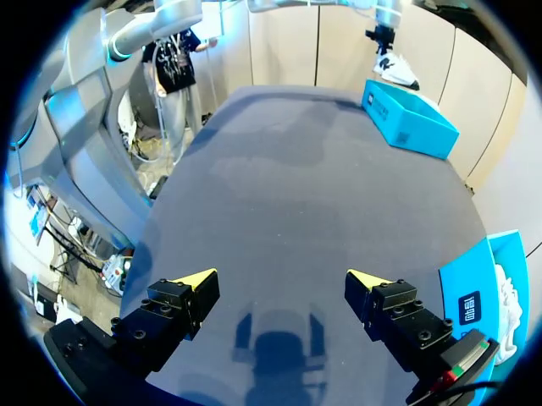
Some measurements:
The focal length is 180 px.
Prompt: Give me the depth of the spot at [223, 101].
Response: around 195.2 cm

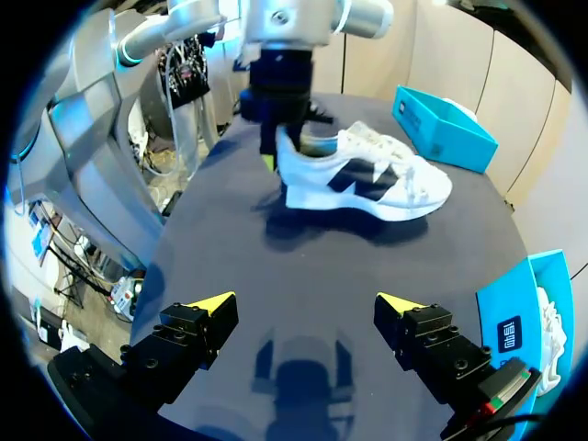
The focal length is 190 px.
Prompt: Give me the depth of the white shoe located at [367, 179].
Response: around 25.4 cm

